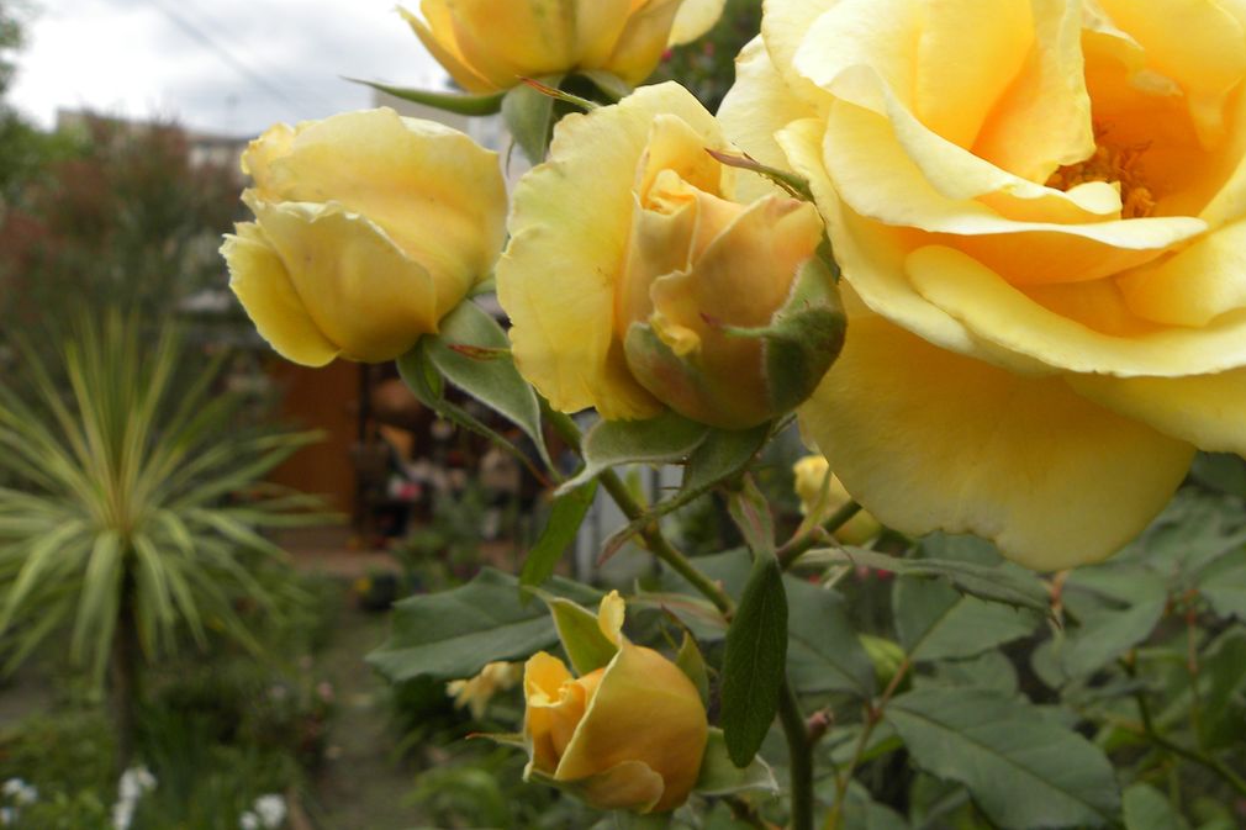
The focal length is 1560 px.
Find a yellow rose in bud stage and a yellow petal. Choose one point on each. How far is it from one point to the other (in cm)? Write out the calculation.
Yellow rose in bud stage: pixel (664, 274), depth ≈ 19.5 cm
Yellow petal: pixel (1145, 348), depth ≈ 18.5 cm
Gap across the image ≈ 5.8 cm
Depth gap = 19.5 - 18.5 = 1.0 cm
Straight-line distance = sqrt(gap across the image^2 + depth gap^2) = sqrt(5.8^2 + 1.0^2) = 5.9 cm
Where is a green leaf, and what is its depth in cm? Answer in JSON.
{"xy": [945, 569], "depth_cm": 27.8}
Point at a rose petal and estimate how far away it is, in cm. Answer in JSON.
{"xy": [986, 449], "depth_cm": 19.4}
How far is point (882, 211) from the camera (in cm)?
18.1
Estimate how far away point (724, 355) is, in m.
0.192
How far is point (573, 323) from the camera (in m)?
0.199
